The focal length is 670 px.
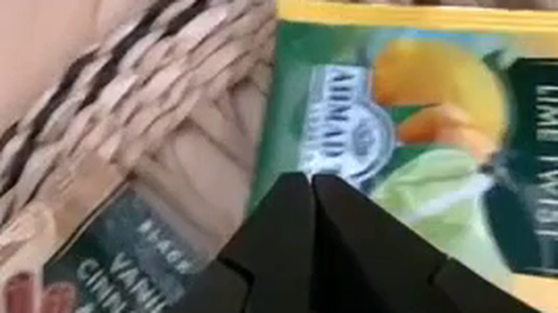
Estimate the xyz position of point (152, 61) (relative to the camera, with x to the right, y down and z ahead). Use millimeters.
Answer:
(-28, -21, 148)

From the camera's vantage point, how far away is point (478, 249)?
0.119 meters

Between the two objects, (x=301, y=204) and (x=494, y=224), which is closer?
(x=301, y=204)

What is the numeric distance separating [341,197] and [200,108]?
0.055m

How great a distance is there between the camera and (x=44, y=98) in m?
0.151

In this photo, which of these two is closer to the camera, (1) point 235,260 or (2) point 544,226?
(1) point 235,260

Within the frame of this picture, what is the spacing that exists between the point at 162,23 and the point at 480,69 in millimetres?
70

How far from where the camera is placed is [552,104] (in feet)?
0.408

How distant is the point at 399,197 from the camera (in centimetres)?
12.4

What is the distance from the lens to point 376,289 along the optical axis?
7.0 centimetres

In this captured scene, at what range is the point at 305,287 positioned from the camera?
0.232 feet

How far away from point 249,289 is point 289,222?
1.9 cm

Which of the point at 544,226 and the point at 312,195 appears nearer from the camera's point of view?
the point at 312,195

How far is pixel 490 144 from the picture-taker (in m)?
0.124

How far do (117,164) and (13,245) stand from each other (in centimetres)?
2.6

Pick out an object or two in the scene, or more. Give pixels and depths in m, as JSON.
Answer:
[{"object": "darker vanilla sachet", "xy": [106, 280], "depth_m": 0.128}]

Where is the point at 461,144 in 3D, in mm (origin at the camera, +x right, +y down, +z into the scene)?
(33, -2, 125)

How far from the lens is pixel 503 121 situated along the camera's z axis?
0.125 m
